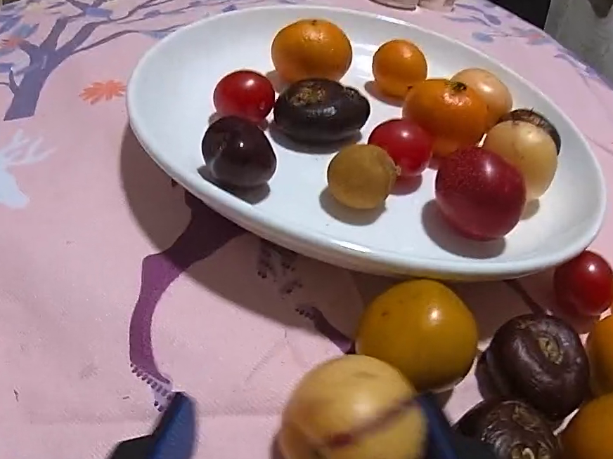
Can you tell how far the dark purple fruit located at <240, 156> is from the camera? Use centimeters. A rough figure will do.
The camera is 16 centimeters from the dark purple fruit located at <240, 156>.
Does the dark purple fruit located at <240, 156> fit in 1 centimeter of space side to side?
nope
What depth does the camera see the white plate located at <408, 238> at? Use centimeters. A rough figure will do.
I'd say 17 centimeters.
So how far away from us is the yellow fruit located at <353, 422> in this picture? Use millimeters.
97 millimeters or so.
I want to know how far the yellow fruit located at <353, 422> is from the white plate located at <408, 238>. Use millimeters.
I get 97 millimeters.
